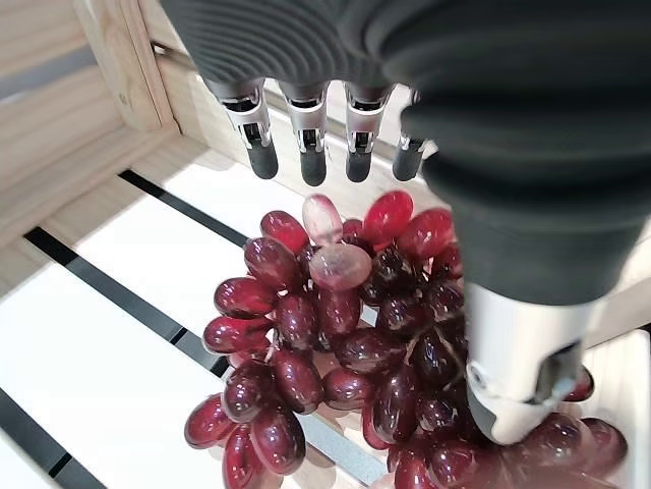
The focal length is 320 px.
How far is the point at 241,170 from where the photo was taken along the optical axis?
0.310 metres

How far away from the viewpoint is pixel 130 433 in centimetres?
17.4

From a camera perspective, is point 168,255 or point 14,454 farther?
point 168,255

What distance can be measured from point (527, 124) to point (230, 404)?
0.431 ft

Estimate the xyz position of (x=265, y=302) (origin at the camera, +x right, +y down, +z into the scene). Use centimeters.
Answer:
(-3.1, 1.8, 15.4)

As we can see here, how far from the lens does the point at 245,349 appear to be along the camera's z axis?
0.159 metres

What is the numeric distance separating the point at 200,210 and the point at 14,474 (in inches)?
7.81

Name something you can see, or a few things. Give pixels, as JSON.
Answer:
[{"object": "slatted wooden shelf", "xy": [92, 337]}, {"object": "red grapes", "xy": [337, 357]}]

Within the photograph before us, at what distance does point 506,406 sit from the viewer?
0.081 meters

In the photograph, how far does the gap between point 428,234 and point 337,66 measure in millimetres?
102

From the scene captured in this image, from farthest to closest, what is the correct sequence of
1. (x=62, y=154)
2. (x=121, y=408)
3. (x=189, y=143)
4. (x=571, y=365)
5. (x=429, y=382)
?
(x=189, y=143) > (x=62, y=154) > (x=121, y=408) > (x=429, y=382) > (x=571, y=365)

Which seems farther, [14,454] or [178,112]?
[178,112]

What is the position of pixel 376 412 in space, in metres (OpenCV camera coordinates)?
(0.021, 0.068, 0.148)

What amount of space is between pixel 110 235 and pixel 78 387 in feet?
0.382

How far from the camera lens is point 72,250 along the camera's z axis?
23.8 cm

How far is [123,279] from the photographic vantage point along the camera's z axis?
229 mm

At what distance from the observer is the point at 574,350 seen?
70 millimetres

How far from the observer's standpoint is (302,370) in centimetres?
15.1
